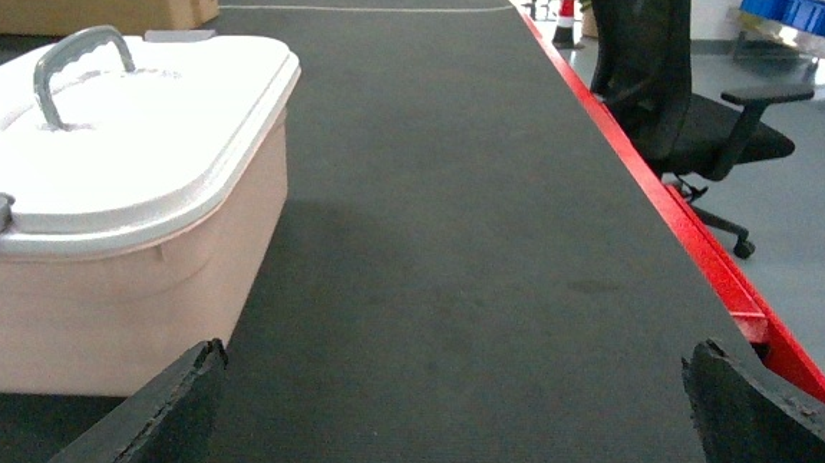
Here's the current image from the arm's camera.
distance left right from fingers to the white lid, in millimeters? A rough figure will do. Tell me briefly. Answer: Should be 151 mm left.
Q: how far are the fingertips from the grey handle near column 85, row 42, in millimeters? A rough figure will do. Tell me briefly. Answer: Distance is 389 mm.
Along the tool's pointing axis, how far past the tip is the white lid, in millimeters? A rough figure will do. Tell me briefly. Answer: Close to 235 mm.
